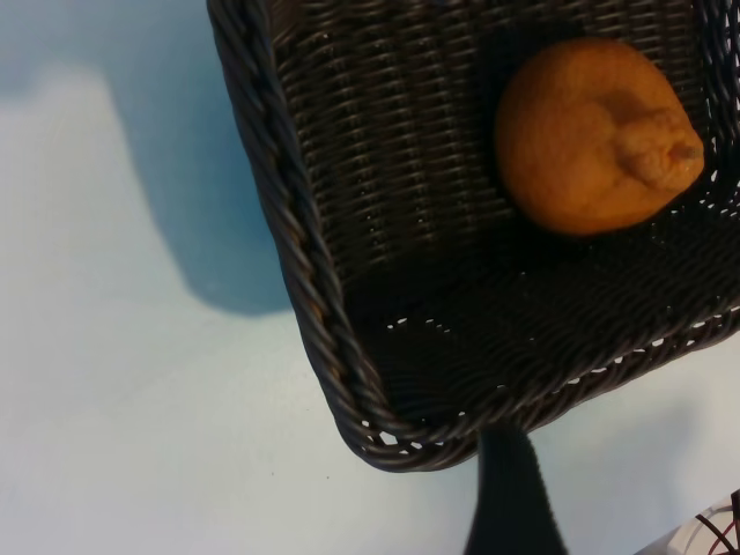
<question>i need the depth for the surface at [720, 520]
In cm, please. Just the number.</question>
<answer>35.3</answer>
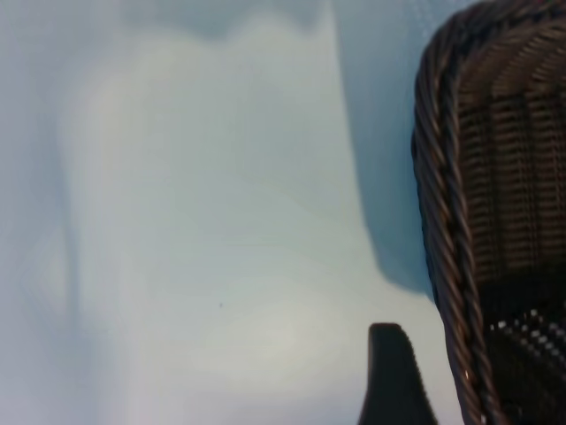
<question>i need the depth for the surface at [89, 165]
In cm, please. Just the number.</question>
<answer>19.7</answer>
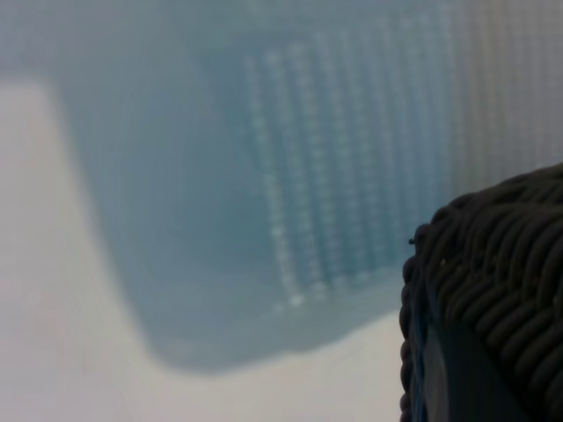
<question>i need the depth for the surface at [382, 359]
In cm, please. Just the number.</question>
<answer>19.5</answer>
